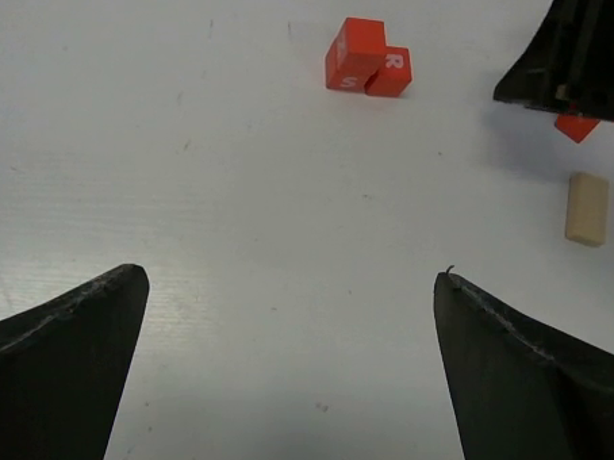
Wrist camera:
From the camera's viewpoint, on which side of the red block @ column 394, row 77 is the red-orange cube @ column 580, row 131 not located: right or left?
left
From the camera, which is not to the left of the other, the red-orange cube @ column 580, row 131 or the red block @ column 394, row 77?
the red-orange cube
